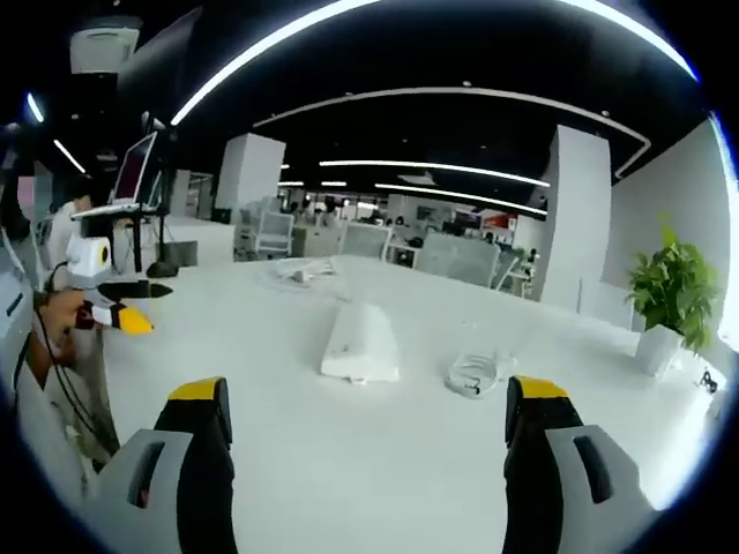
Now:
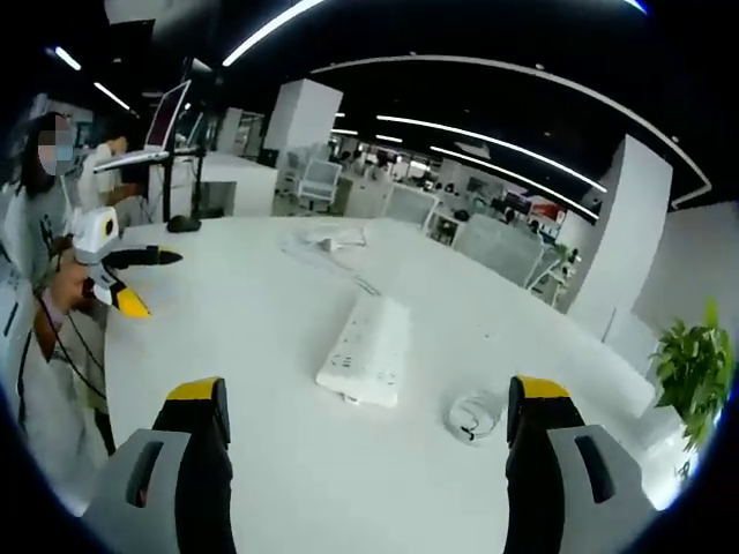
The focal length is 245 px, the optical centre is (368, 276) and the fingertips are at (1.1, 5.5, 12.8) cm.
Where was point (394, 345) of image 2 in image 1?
[383, 332]
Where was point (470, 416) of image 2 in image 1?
[470, 377]
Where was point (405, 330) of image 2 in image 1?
[390, 326]
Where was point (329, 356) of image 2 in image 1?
[327, 350]
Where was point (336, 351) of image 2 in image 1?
[332, 345]
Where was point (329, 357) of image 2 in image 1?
[327, 350]
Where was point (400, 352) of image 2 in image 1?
[390, 341]
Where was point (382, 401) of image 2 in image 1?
[385, 377]
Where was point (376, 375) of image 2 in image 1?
[374, 358]
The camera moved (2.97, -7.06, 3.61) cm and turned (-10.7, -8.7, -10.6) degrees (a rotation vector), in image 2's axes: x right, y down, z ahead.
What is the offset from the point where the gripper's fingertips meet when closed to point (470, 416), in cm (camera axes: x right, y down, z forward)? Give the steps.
In image 1: (470, 377)
Lens distortion: too large to triangulate
Depth by eye ≈ 25.7 cm
Right of the camera ≈ 13.1 cm
Down from the camera ≈ 18.0 cm
Offset = (right, down, depth) − fingertips = (13.1, 18.0, 25.7) − (1.1, 5.5, 12.8) = (12.0, 12.5, 12.9) cm
Between the fingers? no
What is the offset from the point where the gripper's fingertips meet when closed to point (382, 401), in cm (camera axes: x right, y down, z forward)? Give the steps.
In image 1: (385, 377)
Lens distortion: too large to triangulate
Depth by eye ≈ 26.0 cm
Right of the camera ≈ 1.7 cm
Down from the camera ≈ 14.7 cm
Offset = (right, down, depth) − fingertips = (1.7, 14.7, 26.0) − (1.1, 5.5, 12.8) = (0.6, 9.2, 13.2) cm
Between the fingers? no
